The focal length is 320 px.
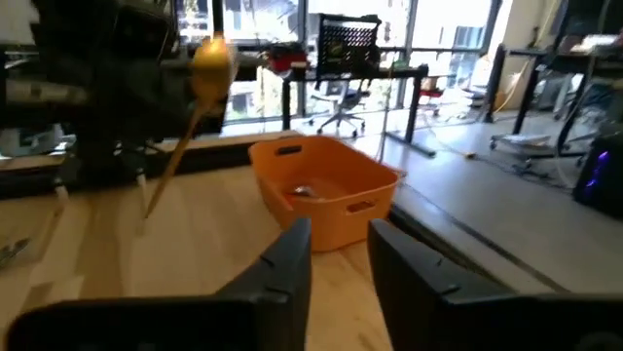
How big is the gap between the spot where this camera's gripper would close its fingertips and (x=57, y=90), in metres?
0.250

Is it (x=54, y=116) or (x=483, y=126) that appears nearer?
(x=54, y=116)

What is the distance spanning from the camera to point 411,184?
2.474 m

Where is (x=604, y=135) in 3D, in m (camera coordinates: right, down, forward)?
(2.019, -0.286, 2.206)

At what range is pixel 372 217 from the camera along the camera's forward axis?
0.382 m

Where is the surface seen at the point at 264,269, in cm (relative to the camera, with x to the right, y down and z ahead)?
(-1.1, 2.0, 6.7)

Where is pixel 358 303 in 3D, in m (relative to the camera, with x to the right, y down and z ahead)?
(0.040, 0.126, 0.310)

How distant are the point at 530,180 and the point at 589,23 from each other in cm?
128.5

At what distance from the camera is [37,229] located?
0.395 meters

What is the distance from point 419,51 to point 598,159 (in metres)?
2.669

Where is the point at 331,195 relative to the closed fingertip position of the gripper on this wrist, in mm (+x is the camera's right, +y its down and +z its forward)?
(11, 12, 387)

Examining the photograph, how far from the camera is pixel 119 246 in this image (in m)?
0.373

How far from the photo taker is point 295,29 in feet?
11.212

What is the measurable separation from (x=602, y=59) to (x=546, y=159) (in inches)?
35.26

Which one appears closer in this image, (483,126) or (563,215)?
(563,215)

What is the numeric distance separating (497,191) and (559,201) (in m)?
0.423

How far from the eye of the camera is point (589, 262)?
67.50 inches

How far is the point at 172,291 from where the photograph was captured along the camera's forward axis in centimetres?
31.4

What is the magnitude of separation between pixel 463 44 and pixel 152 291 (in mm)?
5158

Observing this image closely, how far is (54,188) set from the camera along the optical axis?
47.1 cm

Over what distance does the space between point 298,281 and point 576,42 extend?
3.495m

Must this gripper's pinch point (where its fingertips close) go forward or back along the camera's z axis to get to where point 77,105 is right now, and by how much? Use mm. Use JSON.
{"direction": "forward", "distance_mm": 132}

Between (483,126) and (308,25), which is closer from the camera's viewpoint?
(308,25)

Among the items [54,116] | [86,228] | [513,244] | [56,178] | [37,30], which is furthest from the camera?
[513,244]

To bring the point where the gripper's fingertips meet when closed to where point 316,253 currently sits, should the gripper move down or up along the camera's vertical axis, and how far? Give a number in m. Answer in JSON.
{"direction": "down", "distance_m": 0.074}

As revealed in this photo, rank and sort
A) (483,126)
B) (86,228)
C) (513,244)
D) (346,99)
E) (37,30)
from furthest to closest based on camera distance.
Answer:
(483,126), (346,99), (513,244), (86,228), (37,30)

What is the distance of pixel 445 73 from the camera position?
4.529 meters
